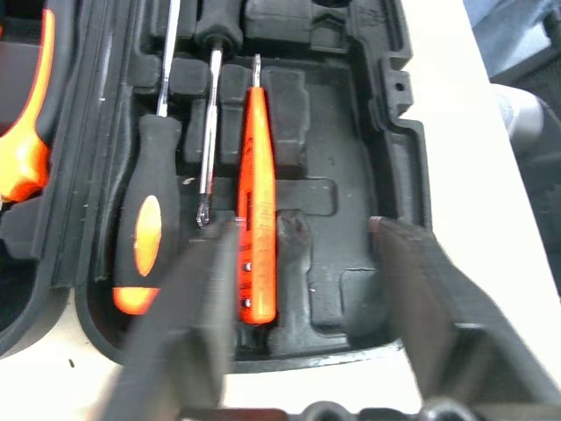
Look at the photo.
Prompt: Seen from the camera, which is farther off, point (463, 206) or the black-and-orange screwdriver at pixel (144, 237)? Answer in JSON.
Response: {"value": "point (463, 206)"}

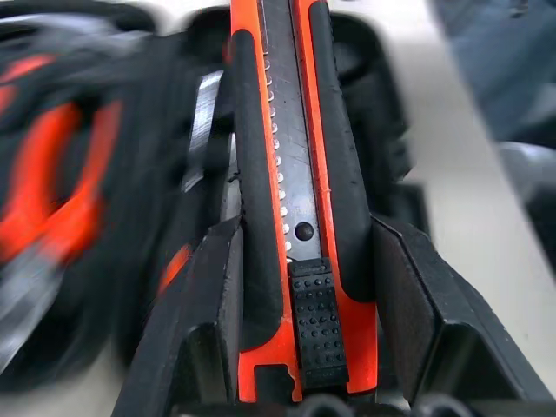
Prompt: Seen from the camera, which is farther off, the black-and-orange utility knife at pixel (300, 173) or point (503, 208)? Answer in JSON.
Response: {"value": "point (503, 208)"}

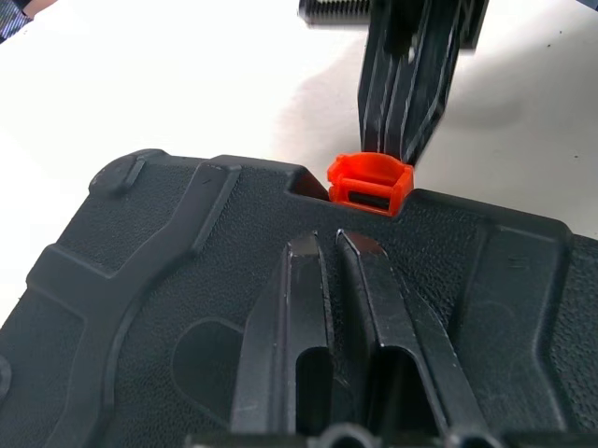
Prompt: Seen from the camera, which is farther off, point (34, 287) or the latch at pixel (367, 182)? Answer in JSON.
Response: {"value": "point (34, 287)"}

